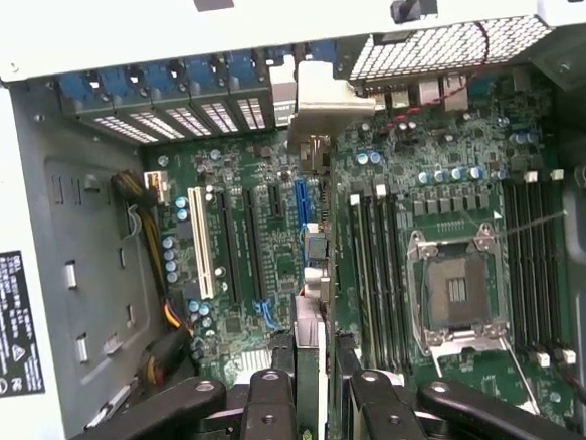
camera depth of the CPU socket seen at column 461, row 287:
0.317 m
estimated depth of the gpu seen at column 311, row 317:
0.145 m
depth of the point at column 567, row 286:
0.318 m
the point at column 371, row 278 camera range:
0.314 m
